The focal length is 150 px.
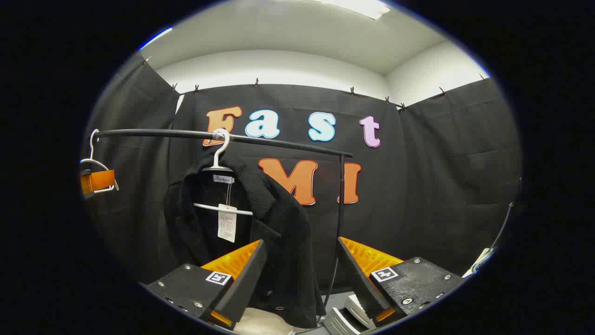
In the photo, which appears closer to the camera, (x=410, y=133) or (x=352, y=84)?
(x=410, y=133)

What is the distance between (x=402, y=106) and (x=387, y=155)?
27.79 inches

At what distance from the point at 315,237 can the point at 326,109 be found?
1.116m

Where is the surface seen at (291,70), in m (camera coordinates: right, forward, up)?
(-0.077, 1.251, 1.227)

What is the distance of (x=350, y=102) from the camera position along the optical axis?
111.5 centimetres

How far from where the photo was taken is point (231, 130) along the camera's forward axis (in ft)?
3.268

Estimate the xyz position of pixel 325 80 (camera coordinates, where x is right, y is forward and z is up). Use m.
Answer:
(0.293, 1.302, 1.101)

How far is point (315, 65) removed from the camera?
51.65 inches

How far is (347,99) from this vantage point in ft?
3.669

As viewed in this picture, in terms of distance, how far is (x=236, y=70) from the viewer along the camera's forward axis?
1176mm

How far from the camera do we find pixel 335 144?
3.391 feet

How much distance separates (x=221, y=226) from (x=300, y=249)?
0.205 m

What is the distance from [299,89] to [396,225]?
157.3 cm

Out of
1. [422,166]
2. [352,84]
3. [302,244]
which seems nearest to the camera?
[302,244]

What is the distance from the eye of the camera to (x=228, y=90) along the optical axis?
1038mm

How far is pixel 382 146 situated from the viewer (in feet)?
3.506

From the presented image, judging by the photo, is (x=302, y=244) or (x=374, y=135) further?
(x=374, y=135)
